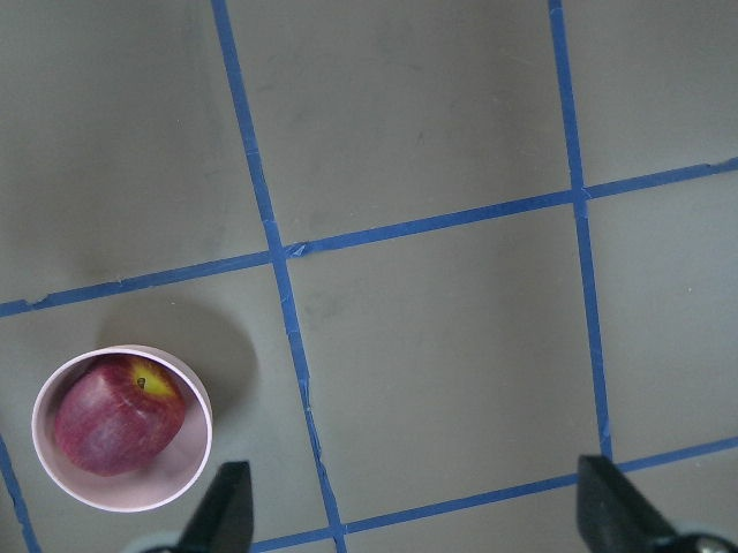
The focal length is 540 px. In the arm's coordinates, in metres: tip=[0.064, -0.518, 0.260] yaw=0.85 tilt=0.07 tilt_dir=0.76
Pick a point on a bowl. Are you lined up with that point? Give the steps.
Bowl: pixel (147, 489)
Where the gripper would land: (365, 316)
Gap right in the image ≈ -0.160 m
Gap up in the image ≈ -0.114 m
Image right, in the arm's axes = (cos(yaw), sin(yaw)) = (cos(0.85), sin(0.85)) = (0.660, 0.751)
Image up, in the arm's axes = (-sin(yaw), cos(yaw)) = (-0.751, 0.660)
Move = gap right * image right + gap up * image up = -0.160 * (0.660, 0.751) + (-0.114) * (-0.751, 0.660) = (-0.020, -0.195) m
New position = tip + move = (0.064, -0.518) + (-0.020, -0.195) = (0.044, -0.713) m
Distance to move = sqrt((-0.020)^2 + (-0.195)^2) = 0.196 m
Lined up (within 0.02 m)? 0.196 >= 0.02, so no
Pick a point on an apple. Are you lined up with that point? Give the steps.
Apple: pixel (121, 414)
Where the gripper would land: (365, 316)
Gap right in the image ≈ -0.160 m
Gap up in the image ≈ -0.046 m
Image right, in the arm's axes = (cos(yaw), sin(yaw)) = (cos(0.85), sin(0.85)) = (0.660, 0.751)
Image up, in the arm's axes = (-sin(yaw), cos(yaw)) = (-0.751, 0.660)
Move = gap right * image right + gap up * image up = -0.160 * (0.660, 0.751) + (-0.046) * (-0.751, 0.660) = (-0.071, -0.151) m
New position = tip + move = (0.064, -0.518) + (-0.071, -0.151) = (-0.007, -0.669) m
Distance to move = sqrt((-0.071)^2 + (-0.151)^2) = 0.167 m
Lined up (within 0.02 m)? 0.167 >= 0.02, so no
